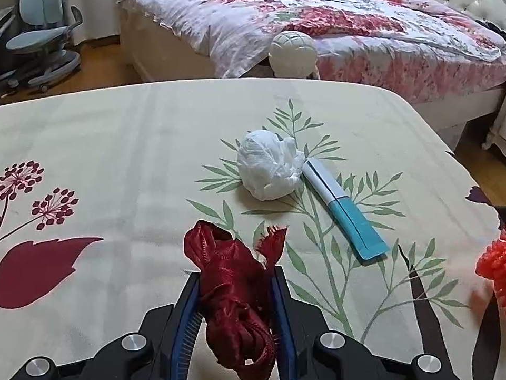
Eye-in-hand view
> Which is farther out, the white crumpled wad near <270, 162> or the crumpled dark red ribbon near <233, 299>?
That's the white crumpled wad.
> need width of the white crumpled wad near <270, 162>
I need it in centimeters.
Roughly 4.7 cm.
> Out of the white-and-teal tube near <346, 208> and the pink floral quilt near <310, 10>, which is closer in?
the white-and-teal tube
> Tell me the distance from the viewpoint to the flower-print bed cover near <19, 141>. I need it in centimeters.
The flower-print bed cover near <19, 141> sits about 28.7 cm away.
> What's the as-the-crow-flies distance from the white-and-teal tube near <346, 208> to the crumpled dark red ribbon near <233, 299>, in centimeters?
Roughly 14.1 cm.
